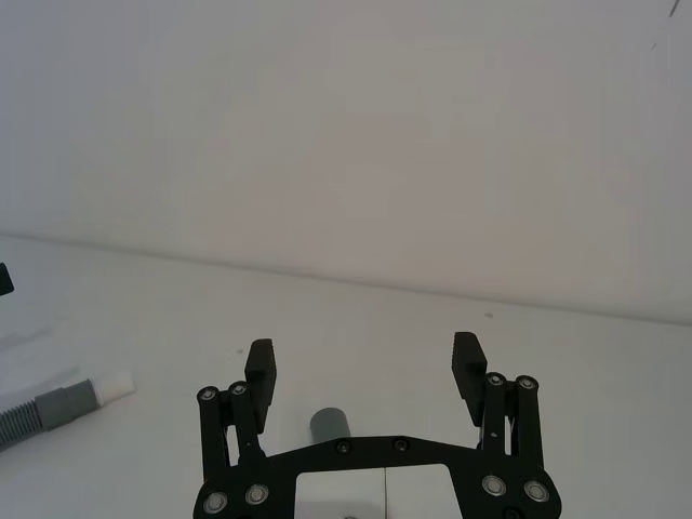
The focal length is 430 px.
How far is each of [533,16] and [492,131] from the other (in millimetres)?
103

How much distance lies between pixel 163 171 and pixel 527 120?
0.41 metres

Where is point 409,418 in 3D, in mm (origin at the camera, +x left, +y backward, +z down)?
(-49, -340, 128)

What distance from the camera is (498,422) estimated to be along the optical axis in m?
0.12

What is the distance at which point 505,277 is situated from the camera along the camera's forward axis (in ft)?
1.65

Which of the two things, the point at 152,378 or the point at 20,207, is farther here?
the point at 20,207

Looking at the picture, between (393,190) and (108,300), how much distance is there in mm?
335

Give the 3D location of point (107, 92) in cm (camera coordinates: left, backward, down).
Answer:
(26.9, -47.1, -18.7)

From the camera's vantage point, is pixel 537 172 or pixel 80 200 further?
pixel 80 200

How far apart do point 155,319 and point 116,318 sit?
0.04 metres

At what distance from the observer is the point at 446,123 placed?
1.407ft

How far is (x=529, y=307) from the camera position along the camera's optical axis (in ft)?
1.58

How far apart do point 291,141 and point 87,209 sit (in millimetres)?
301

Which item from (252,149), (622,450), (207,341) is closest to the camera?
(622,450)

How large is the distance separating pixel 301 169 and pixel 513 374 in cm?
30.6

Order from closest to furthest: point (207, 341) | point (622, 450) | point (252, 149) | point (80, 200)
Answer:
point (622, 450) < point (207, 341) < point (252, 149) < point (80, 200)

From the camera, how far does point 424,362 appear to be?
1.302 ft

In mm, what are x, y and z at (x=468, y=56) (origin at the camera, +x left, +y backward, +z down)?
(-113, -395, -190)

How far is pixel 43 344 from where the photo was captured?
15.64 inches

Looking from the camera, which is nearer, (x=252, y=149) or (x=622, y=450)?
(x=622, y=450)

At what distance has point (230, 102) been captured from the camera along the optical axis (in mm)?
455

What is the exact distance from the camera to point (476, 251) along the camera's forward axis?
49.2cm

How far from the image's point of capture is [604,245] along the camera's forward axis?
463mm
